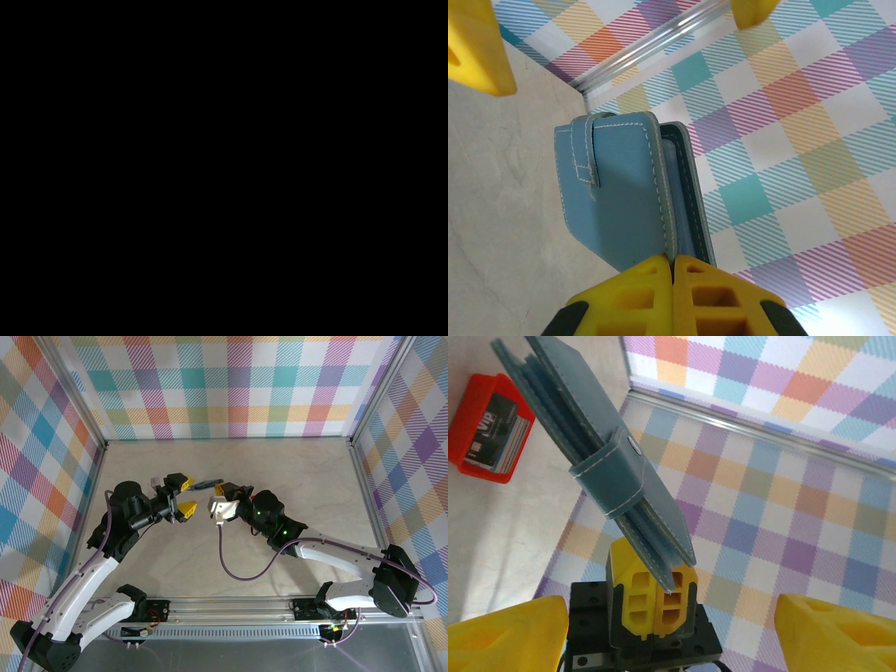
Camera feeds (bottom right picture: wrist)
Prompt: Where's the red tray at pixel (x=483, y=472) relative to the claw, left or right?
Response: left

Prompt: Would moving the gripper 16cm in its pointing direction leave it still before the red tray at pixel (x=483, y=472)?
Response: yep

